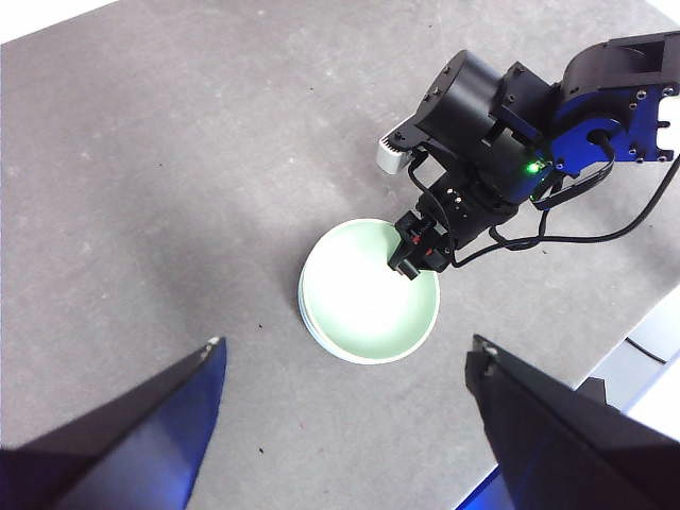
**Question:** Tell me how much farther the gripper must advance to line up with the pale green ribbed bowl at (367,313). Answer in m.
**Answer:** 0.333 m

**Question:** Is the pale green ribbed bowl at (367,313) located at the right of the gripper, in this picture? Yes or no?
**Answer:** Yes

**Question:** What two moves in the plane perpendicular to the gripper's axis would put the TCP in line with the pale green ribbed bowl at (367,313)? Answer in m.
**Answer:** 0.019 m right, then 0.156 m down

